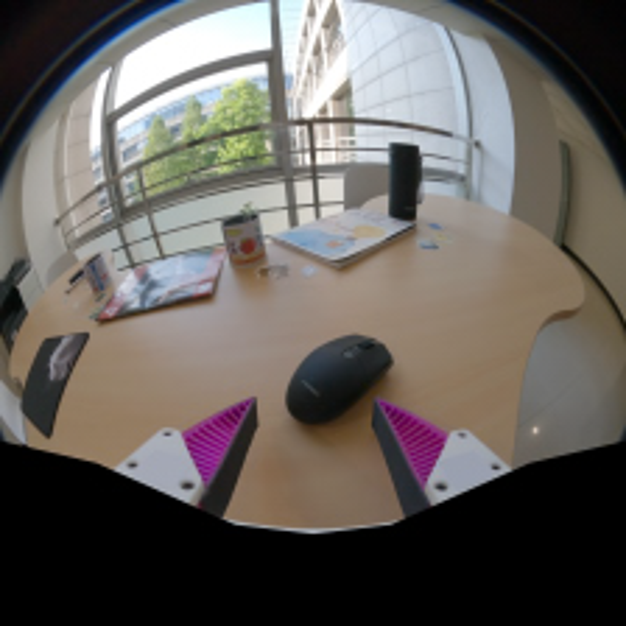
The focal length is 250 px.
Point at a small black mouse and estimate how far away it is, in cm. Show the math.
Pixel: (336, 373)
Opposite edges: (311, 353), (353, 397)
Apparent size = sqrt((353 - 311)^2 + (397 - 353)^2) = 61 px
Actual size: about 5.3 cm
Distance = focal length * actual size / apparent size = 250 * 5.3 / 61 = 21.7 cm
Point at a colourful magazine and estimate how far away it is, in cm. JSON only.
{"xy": [191, 275], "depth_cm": 41.6}
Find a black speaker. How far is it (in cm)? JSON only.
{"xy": [406, 160], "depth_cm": 49.0}
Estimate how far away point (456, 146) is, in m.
1.441
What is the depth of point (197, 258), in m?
0.473
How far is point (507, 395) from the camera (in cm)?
18.3
